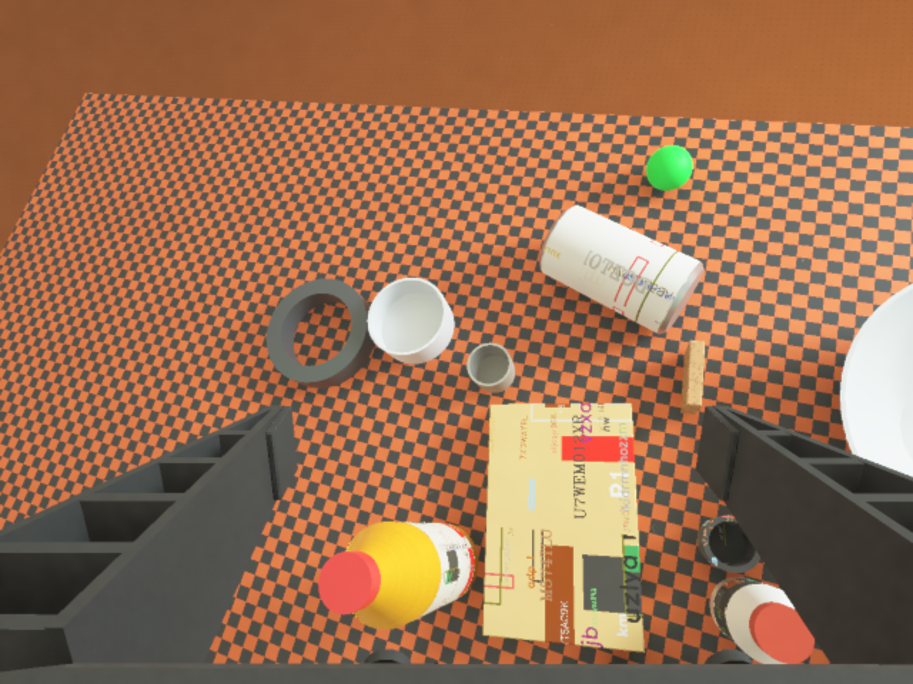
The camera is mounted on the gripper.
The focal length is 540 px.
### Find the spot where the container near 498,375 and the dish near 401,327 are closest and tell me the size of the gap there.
1.4in

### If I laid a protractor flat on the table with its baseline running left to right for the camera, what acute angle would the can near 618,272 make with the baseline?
36 deg

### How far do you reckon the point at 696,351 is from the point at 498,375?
6.6in

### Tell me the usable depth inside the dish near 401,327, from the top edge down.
1.1in

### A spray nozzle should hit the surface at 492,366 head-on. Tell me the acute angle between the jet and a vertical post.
0 deg

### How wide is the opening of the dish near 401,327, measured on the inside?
2.8in

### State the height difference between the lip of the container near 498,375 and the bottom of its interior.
1.1in

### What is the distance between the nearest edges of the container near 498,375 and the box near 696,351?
5.5in

